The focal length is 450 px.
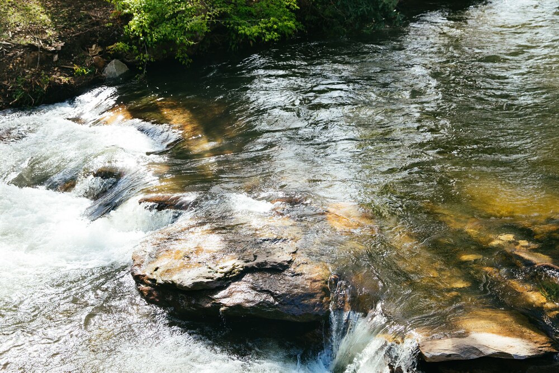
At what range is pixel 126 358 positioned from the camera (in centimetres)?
447

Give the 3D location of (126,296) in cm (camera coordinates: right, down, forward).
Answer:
(-176, 126, 521)

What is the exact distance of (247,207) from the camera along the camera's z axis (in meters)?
5.97

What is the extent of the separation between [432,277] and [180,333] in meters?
2.66

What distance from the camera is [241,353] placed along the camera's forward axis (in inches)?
177

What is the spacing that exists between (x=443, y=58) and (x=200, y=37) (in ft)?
21.1

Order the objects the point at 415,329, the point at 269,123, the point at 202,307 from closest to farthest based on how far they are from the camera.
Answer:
the point at 415,329, the point at 202,307, the point at 269,123

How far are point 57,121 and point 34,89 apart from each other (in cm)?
159

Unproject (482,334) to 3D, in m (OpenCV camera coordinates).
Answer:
(1.68, 1.22, 3.75)

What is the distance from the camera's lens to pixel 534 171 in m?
6.06

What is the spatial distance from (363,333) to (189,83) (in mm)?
8639

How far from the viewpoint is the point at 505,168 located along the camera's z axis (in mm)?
6230

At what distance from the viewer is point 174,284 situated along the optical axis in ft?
15.9

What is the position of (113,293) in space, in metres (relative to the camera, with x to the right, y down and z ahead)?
(-1.93, 1.24, 5.26)

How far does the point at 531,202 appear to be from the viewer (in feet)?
17.8

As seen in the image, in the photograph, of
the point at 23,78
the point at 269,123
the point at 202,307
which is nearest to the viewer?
the point at 202,307

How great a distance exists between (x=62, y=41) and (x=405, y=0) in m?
12.0

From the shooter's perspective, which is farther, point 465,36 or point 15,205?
point 465,36

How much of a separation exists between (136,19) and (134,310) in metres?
8.52

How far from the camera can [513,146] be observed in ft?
22.0

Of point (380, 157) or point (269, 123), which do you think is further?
point (269, 123)

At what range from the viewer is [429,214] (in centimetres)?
545

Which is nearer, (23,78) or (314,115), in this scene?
(314,115)
